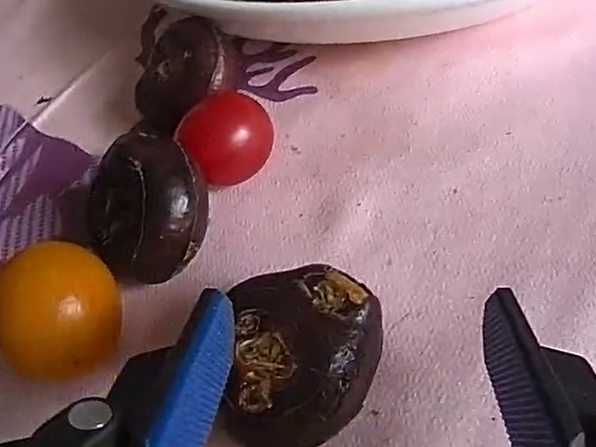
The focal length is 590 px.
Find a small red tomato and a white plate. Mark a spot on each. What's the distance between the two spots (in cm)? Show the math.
Small red tomato: at (225, 133), depth ≈ 17.4 cm
White plate: at (375, 8), depth ≈ 17.9 cm
Offset in the image plane ≈ 6.0 cm
Depth offset = 17.9 − 17.4 = 0.5 cm
Straight-line distance = √(offset in the image plane² + depth offset²) = √(6.0² + 0.5²) = 6.0 cm
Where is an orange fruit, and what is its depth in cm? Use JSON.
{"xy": [56, 302], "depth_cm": 12.8}
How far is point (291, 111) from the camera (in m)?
0.21
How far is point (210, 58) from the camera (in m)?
0.19
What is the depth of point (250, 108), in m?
0.18
